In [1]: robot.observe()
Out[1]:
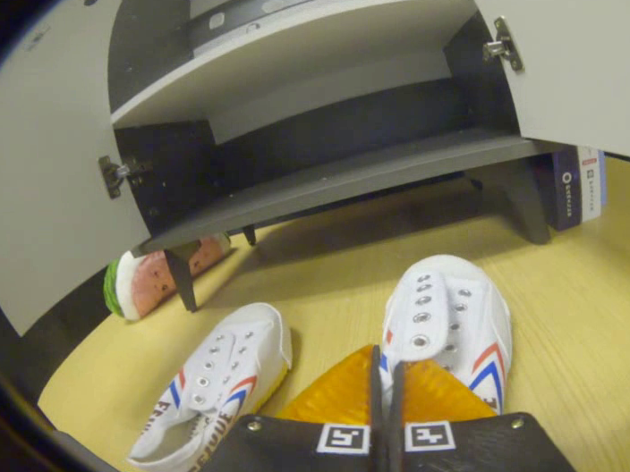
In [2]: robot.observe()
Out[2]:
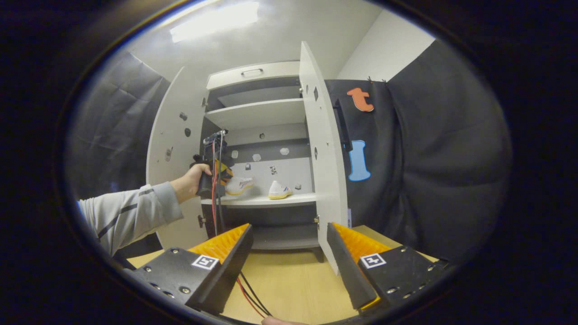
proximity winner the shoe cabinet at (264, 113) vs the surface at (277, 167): the shoe cabinet at (264, 113)
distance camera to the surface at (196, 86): 44.5 cm
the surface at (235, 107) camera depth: 56.8 cm
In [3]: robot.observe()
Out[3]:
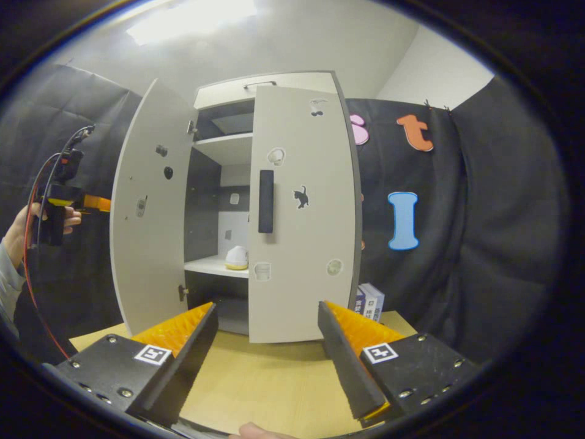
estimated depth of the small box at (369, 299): 49.8 cm
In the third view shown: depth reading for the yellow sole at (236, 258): 52.4 cm
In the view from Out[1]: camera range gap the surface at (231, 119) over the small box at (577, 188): 30.8 cm
